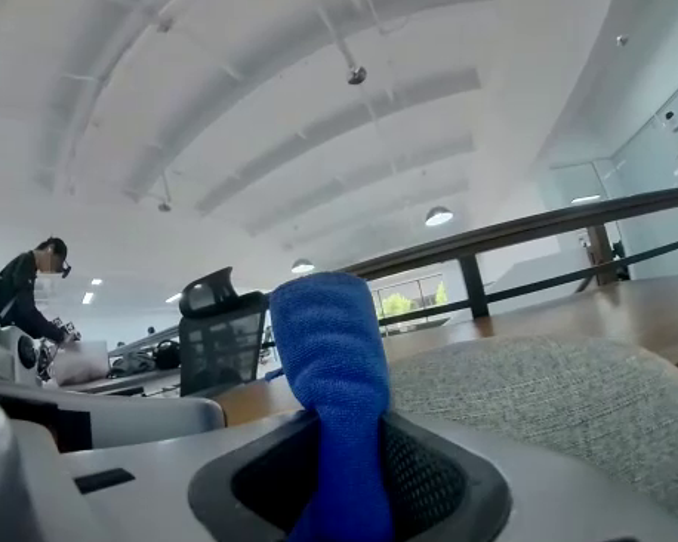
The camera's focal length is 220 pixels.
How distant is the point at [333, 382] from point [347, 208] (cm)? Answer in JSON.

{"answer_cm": 515}

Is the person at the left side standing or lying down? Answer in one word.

Standing

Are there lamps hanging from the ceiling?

Yes, there are.

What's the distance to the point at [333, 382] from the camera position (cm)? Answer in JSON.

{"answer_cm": 9}

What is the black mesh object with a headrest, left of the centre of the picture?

An office chair

